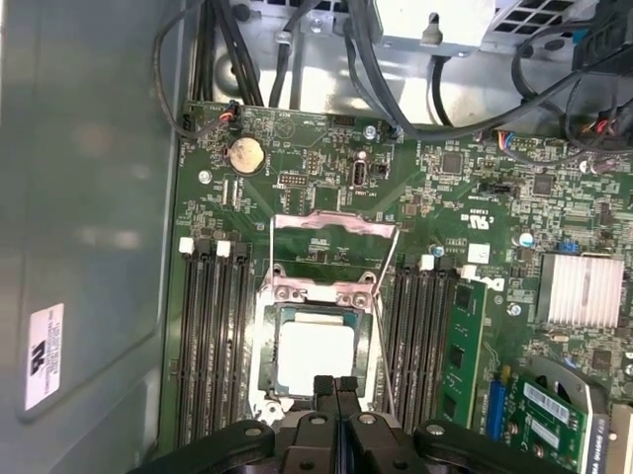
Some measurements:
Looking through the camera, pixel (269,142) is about 9.1 inches away.
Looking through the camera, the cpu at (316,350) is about 9.0 inches away.
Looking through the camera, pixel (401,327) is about 9.3 inches away.
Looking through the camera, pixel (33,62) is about 4.1 inches away.
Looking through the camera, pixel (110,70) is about 5.8 inches away.
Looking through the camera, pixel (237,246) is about 8.6 inches away.
